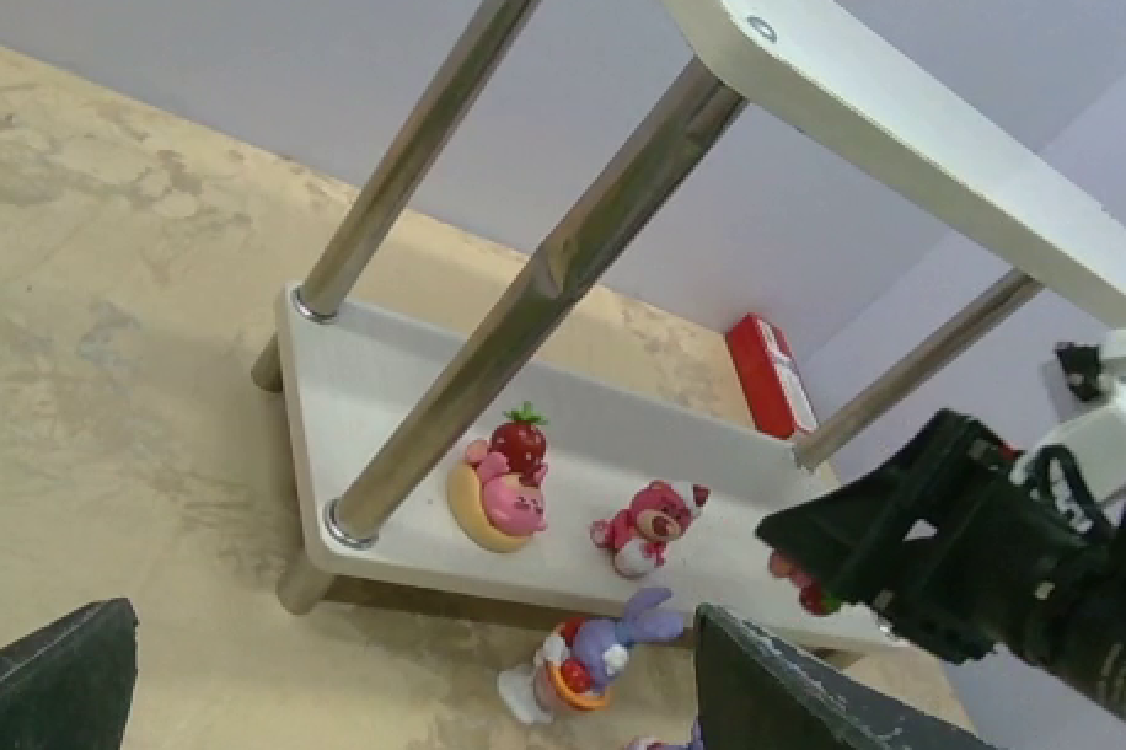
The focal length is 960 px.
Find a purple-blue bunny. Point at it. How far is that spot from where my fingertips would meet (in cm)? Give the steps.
Where the fingertips would meet: pixel (410, 626), depth ≈ 14.8 cm
Purple-blue bunny: pixel (603, 643), depth ≈ 51.4 cm
Ahead = object depth − fingertip depth = 51.4 − 14.8 = 36.6 cm
Right of the fingertips ≈ 8.3 cm
Down from the fingertips ≈ 6.9 cm
Straight-line distance = √(ahead² + right² + down²) = √(36.6² + 8.3² + 6.9²) = 38.2 cm
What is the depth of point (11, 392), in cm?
49.2
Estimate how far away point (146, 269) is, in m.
0.607
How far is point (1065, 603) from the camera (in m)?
0.376
